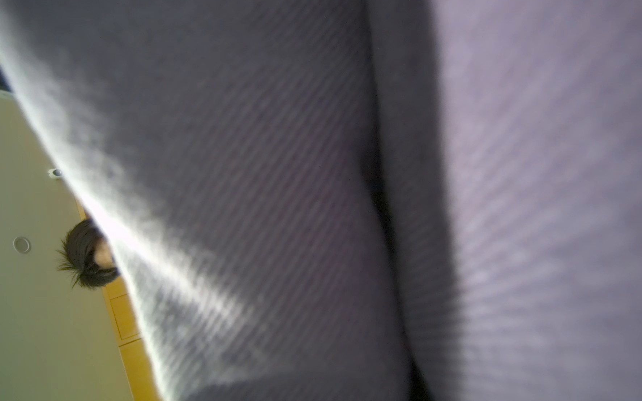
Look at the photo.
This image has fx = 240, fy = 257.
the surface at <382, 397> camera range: 5.5 centimeters
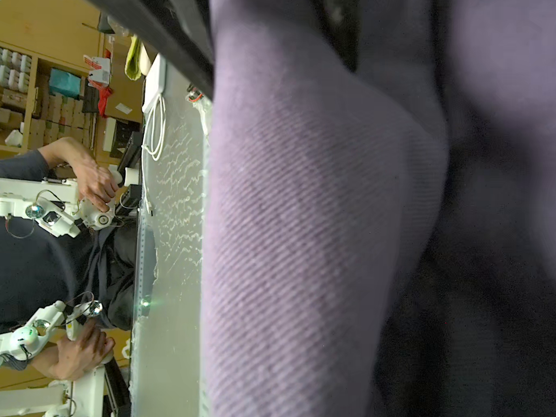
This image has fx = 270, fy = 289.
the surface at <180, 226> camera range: 34.7 centimeters
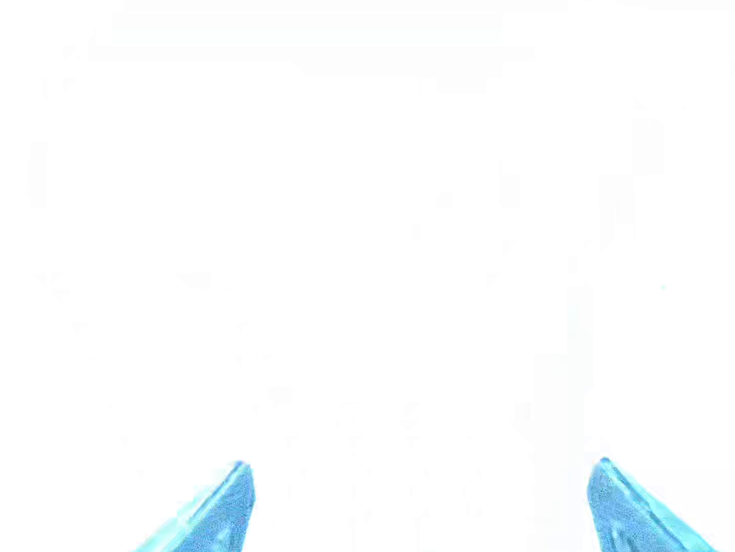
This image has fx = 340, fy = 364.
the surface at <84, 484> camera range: 14.6 centimeters
